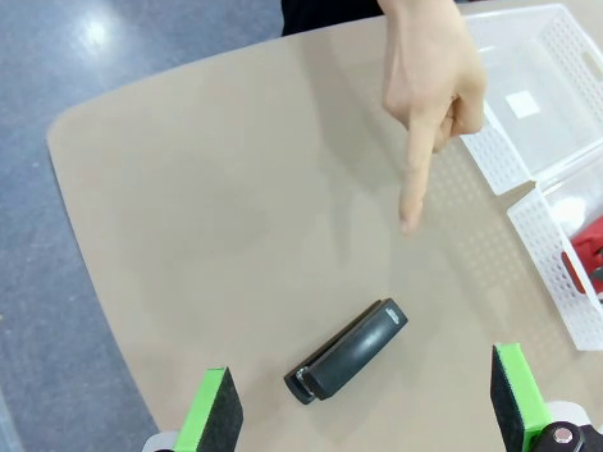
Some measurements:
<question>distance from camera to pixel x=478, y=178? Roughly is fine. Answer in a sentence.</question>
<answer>I'd say 519 millimeters.</answer>
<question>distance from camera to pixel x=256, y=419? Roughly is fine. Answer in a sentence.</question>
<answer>I'd say 386 millimeters.</answer>
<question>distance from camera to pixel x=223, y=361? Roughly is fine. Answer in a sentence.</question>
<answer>I'd say 397 millimeters.</answer>
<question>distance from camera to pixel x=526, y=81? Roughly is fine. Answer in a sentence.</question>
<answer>I'd say 593 millimeters.</answer>
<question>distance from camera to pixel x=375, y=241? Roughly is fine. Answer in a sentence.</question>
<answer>I'd say 465 millimeters.</answer>
